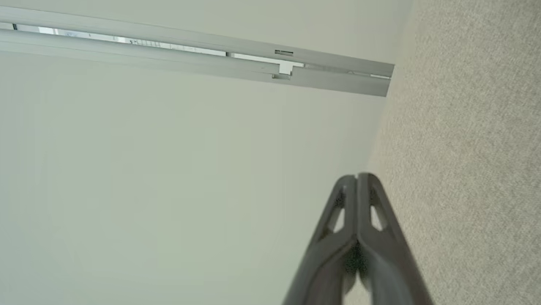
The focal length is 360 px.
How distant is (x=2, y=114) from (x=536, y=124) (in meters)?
0.954

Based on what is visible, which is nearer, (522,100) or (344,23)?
(522,100)

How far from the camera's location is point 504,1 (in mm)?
186

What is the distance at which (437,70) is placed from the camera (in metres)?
0.264

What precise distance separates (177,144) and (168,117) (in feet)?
0.214

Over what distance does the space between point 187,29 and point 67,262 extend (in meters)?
0.749

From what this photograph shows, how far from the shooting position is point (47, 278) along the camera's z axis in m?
1.117

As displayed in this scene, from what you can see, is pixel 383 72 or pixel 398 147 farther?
pixel 383 72

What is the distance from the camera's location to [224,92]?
0.768m

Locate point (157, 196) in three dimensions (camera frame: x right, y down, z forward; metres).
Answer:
(-0.263, 0.107, 0.932)

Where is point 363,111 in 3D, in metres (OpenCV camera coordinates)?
(0.204, -0.089, 0.769)

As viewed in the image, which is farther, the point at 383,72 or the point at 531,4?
the point at 383,72

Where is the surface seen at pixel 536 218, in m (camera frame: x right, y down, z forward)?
(0.125, 0.031, 0.148)

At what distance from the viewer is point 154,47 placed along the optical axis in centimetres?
73.0

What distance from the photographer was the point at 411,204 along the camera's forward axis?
0.936 ft

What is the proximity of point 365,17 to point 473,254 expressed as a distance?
0.576m

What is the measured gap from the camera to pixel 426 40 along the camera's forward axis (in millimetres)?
296

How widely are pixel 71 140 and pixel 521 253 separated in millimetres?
886

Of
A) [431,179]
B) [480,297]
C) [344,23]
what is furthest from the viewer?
[344,23]

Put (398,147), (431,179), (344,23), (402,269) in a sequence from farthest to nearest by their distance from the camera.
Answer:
(344,23) → (398,147) → (431,179) → (402,269)

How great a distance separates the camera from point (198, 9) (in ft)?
2.241

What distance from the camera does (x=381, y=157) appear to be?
39.0 centimetres

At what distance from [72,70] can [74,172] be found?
0.252 meters
